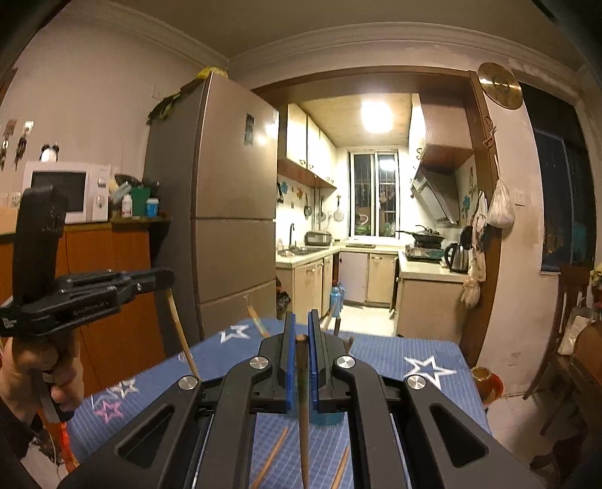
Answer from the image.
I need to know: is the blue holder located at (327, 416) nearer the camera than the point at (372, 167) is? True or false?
true
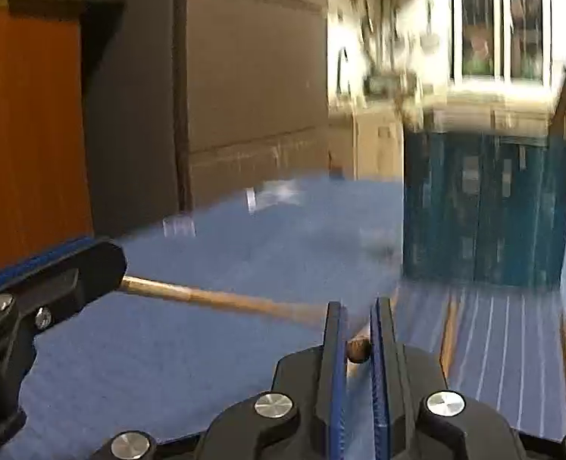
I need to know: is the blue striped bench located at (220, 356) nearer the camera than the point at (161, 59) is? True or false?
true
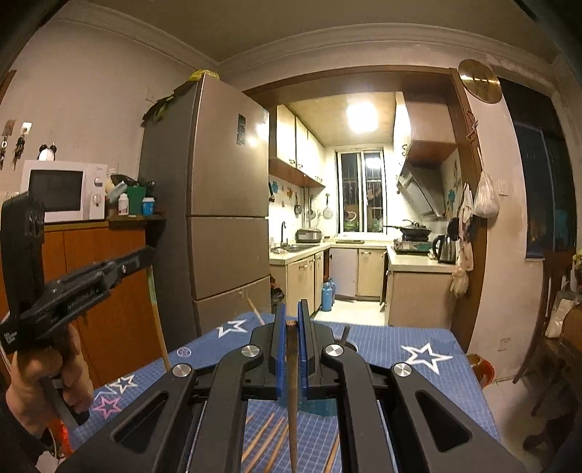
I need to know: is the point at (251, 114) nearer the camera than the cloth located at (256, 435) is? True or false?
false
